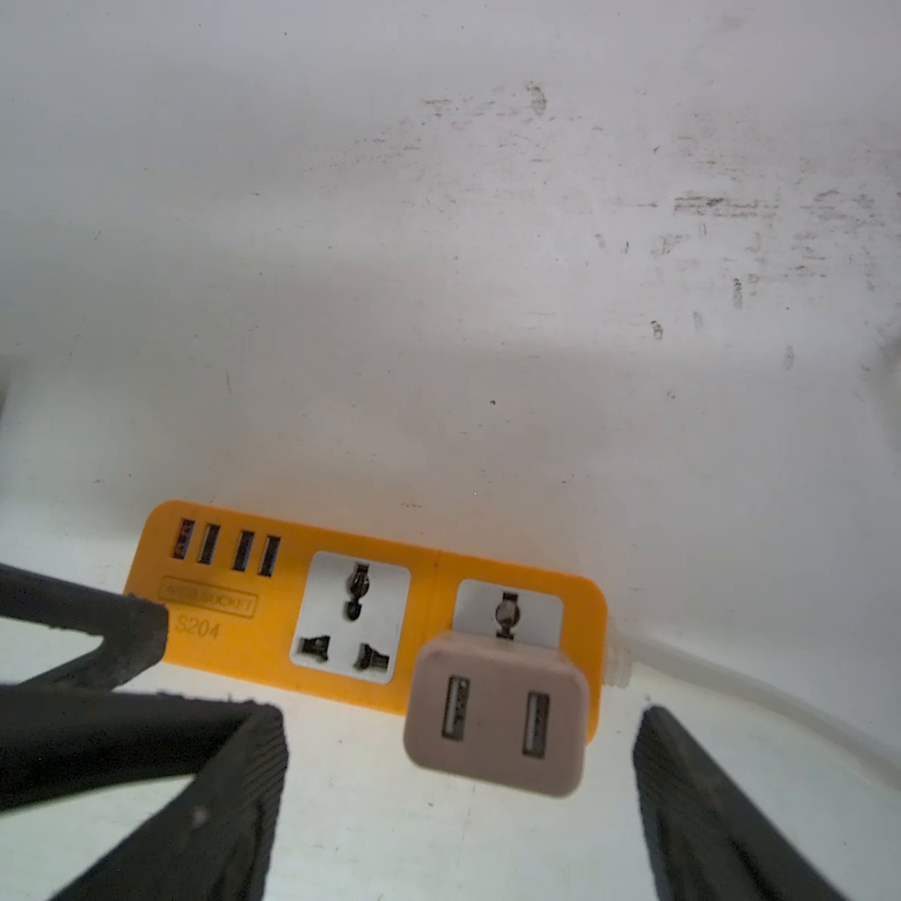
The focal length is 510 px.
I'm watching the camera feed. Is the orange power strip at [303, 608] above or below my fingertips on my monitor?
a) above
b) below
a
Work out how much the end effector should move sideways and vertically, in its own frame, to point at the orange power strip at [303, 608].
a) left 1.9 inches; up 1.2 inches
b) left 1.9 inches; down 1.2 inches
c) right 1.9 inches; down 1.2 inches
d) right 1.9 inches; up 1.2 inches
b
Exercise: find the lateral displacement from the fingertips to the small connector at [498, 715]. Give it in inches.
Right 0.4 inches.
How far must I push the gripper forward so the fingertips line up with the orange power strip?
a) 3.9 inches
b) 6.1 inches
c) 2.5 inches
c
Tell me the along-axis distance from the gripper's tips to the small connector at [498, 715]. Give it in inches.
0.6 inches.
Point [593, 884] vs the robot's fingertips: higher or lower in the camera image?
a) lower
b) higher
a
